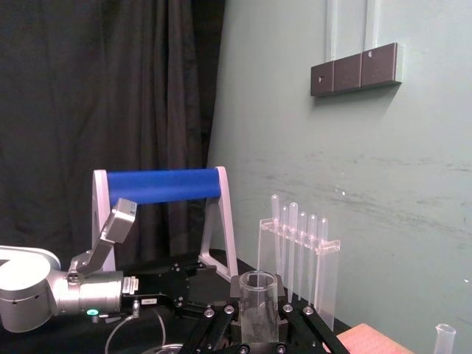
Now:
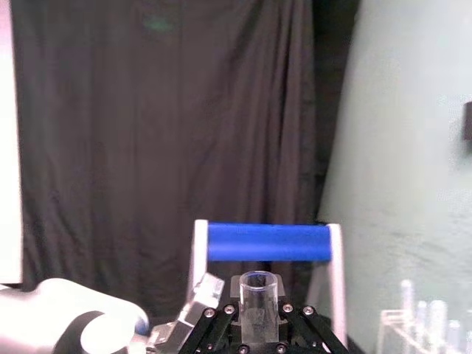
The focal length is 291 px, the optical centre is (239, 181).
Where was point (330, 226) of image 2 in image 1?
[217, 168]
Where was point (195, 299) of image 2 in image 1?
[114, 217]
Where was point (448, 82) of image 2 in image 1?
[300, 49]
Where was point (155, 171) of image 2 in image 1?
[24, 136]
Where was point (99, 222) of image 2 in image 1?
out of view
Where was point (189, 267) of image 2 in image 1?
[80, 235]
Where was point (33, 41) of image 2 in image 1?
out of view
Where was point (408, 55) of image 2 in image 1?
[272, 24]
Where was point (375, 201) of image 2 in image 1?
[252, 152]
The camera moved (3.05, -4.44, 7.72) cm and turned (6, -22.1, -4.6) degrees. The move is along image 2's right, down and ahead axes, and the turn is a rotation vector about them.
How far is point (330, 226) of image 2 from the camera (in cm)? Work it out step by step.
Match in image 1: (217, 168)
Lens distortion: small
Corrected for the turn = (217, 168) rotated by (-6, 22.1, 4.6) degrees = (332, 202)
Disparity in y = 202 - 226 = -24 px
Pixels from centre = 202 - 181 = 21 px
Depth = (focal length * move down - pixels from centre * move ahead) / disparity = (291 * (-4.44) - 21 * 7.72) / (-24) = (-1292.04 - 162.12) / (-24) = -1454.16 / (-24) = 60.6 cm
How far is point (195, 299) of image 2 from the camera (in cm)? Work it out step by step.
Match in image 1: (114, 217)
Lens distortion: small
Corrected for the turn = (114, 217) rotated by (-6, 22.1, 4.6) degrees = (229, 239)
Disparity in y = 239 - 299 = -60 px
Pixels from centre = 239 - 181 = 58 px
Depth = (focal length * move down - pixels from centre * move ahead) / disparity = (291 * (-4.44) - 58 * 7.72) / (-60) = (-1292.04 - 447.76) / (-60) = -1739.8 / (-60) = 29.0 cm
